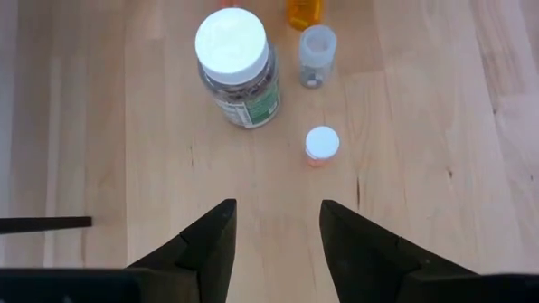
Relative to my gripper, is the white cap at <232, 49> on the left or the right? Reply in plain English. My answer: left.
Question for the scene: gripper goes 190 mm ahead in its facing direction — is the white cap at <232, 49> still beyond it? no
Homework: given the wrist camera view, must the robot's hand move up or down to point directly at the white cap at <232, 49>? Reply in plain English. Up, toward the white cap at <232, 49>.
